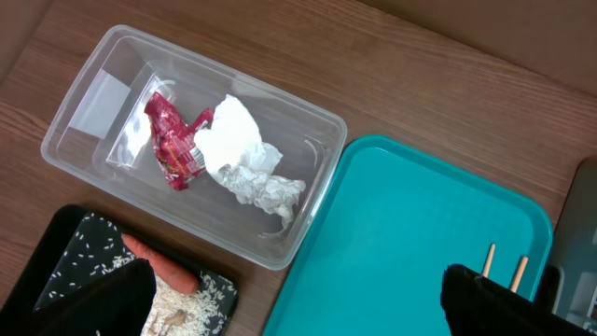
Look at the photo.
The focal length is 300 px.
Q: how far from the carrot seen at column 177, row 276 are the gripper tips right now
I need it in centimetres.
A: 36.0cm.
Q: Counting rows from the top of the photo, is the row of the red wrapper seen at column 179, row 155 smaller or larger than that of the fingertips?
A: Smaller.
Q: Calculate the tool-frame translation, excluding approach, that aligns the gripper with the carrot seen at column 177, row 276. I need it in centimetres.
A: 16.1cm left, then 23.1cm down.
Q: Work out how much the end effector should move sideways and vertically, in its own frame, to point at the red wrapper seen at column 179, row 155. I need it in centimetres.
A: 16.3cm left, then 9.1cm down.
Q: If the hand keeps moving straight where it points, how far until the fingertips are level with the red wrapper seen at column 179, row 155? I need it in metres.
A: 0.303m.
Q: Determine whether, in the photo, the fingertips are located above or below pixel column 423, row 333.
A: Above.
